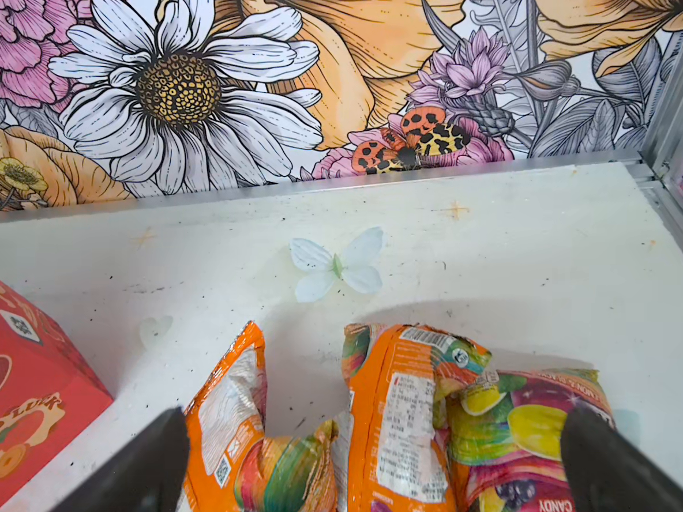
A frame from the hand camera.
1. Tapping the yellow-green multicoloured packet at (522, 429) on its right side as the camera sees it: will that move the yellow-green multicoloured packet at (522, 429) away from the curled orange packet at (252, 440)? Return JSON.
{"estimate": "no"}
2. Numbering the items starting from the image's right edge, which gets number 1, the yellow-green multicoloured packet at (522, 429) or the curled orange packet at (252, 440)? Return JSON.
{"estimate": "the yellow-green multicoloured packet"}
